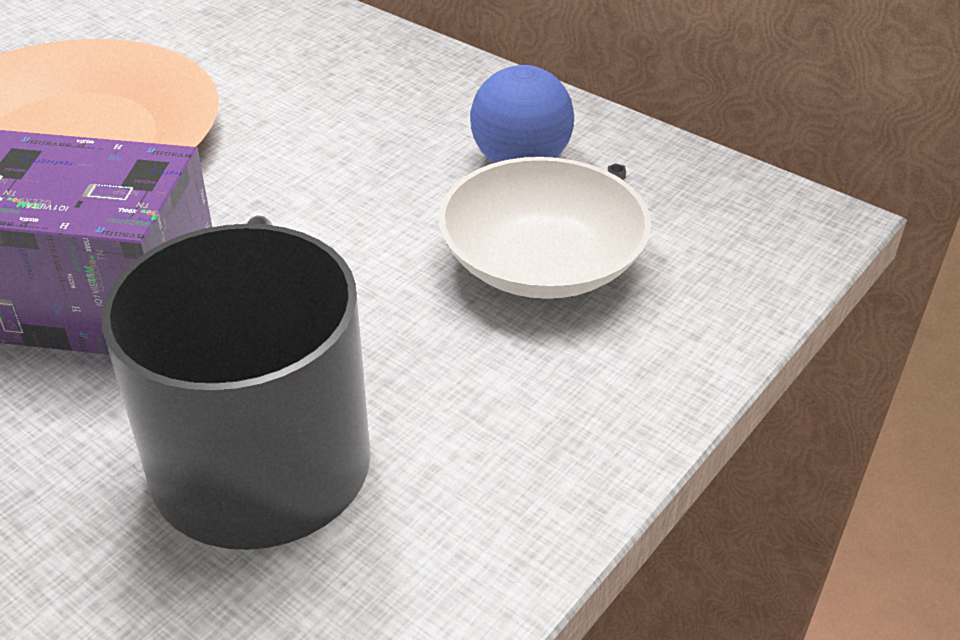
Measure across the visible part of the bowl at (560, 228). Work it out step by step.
Real size ≈ 10.1 cm
Edges: (440, 228), (650, 228)
Size in pixels = 650 - 440 = 210 px
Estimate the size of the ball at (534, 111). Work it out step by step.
Real size ≈ 5.4 cm
Edges: (470, 117), (572, 108)
Size in pixels = √((572 - 470)² + (117 - 108)²) = 102 px
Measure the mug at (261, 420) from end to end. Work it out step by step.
Real size ≈ 12.6 cm
Edges: (205, 228), (297, 539)
Size in pixels = √((297 - 205)² + (539 - 228)²) = 324 px
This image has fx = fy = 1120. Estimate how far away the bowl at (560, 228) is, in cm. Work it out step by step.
Depth = focal length · real size / size in pixels = 1120 · 10.1 / 210 = 53.9 cm
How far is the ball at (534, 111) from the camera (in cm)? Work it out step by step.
Depth = focal length · real size / size in pixels = 1120 · 5.4 / 102 = 59.3 cm
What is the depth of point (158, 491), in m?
0.431
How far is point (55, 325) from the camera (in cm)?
50.3
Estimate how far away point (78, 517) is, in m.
0.444
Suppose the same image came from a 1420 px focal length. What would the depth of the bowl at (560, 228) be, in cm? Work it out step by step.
Depth = focal length · real size / size in pixels = 1420 · 10.1 / 210 = 68.3 cm
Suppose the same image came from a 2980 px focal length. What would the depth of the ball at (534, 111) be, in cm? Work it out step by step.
Depth = focal length · real size / size in pixels = 2980 · 5.4 / 102 = 157.8 cm
